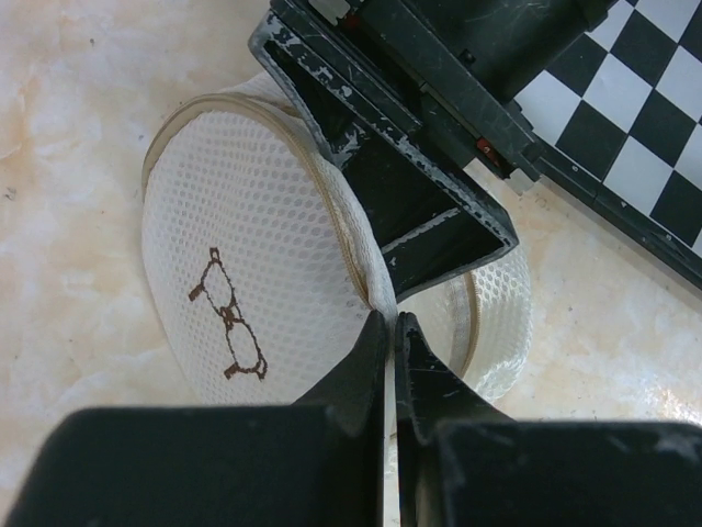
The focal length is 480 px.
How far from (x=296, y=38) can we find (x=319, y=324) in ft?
0.285

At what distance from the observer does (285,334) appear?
0.172m

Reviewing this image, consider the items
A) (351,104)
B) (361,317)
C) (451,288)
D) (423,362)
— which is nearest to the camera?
(423,362)

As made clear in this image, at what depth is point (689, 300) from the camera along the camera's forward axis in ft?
0.951

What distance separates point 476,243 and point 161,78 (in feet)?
0.644

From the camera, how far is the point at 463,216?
155mm

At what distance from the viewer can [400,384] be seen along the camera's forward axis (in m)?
0.092

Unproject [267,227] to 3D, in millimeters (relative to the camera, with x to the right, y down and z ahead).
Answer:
(-28, -12, 166)

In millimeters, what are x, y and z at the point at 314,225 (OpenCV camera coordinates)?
(-11, -12, 152)

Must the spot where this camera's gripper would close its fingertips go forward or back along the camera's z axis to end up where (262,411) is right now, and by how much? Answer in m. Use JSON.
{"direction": "back", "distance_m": 0.113}

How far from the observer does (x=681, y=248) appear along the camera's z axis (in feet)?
0.879

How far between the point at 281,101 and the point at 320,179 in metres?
0.035

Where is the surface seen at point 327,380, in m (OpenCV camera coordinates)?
(-0.004, 0.023, 0.093)

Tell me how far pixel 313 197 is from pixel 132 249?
0.143m

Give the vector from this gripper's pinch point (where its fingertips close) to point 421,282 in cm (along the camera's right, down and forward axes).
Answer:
(1.3, -1.2, 2.9)

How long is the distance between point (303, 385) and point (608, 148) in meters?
0.223

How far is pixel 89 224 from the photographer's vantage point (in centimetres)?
25.0

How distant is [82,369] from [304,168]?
174 mm

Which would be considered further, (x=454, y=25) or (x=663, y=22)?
(x=663, y=22)

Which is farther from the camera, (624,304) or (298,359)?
(624,304)

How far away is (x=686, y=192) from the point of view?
271 mm

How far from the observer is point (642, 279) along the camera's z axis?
28.6cm

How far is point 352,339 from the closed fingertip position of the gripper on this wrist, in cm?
1.5

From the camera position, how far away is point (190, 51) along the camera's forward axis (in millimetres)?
262

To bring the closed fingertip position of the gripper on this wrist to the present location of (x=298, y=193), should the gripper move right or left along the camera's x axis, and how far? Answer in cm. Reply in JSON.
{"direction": "left", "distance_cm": 3.0}

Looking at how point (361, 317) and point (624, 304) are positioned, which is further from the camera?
point (624, 304)

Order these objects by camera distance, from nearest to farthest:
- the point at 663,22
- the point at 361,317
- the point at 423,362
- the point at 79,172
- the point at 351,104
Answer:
the point at 423,362 < the point at 351,104 < the point at 361,317 < the point at 79,172 < the point at 663,22
